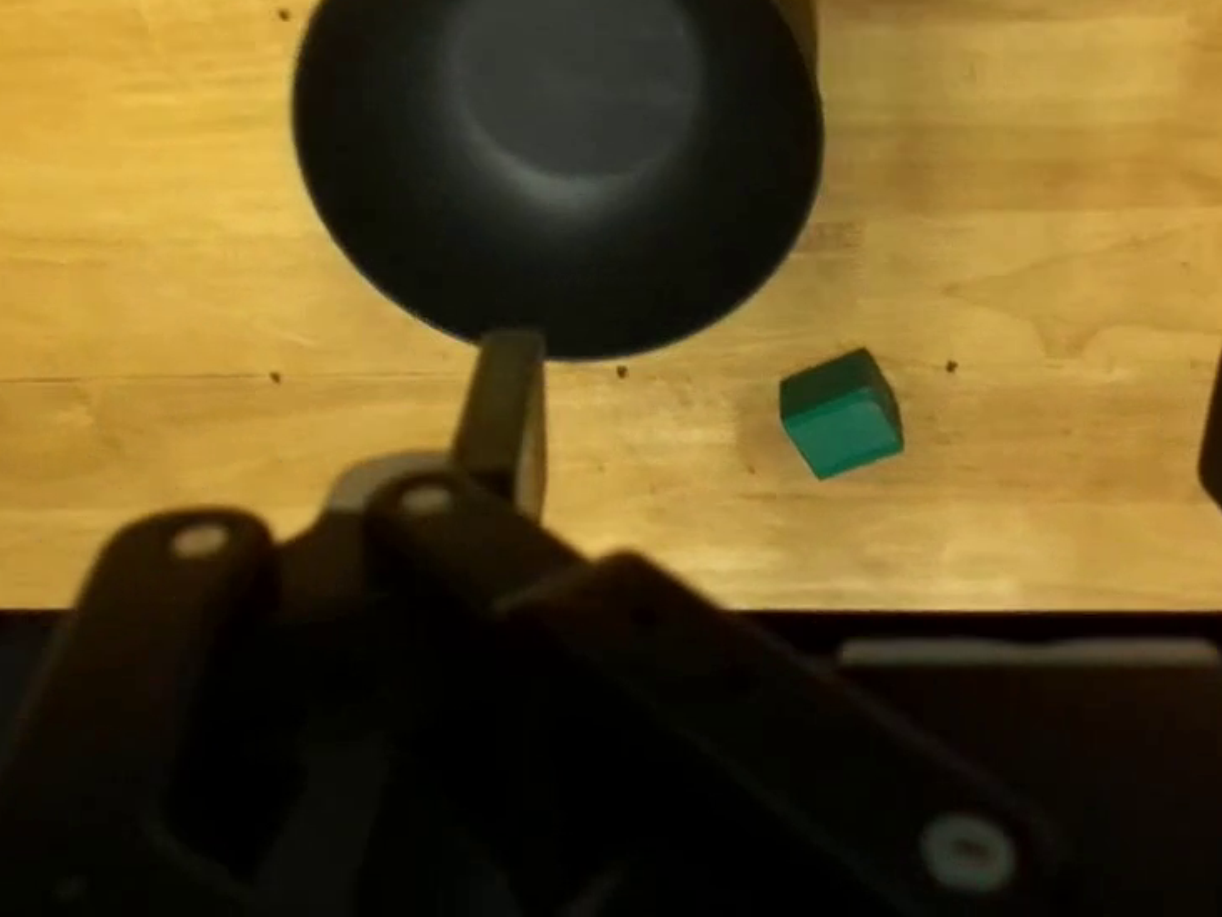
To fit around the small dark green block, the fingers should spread 51 mm.
